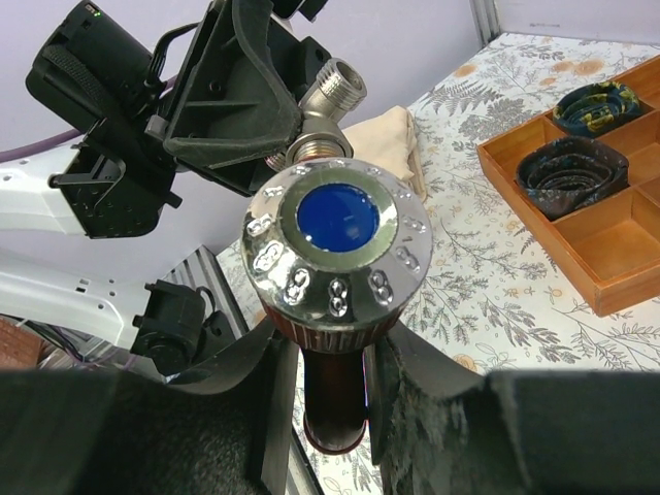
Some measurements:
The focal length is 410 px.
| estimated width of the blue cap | 0.018 meters |
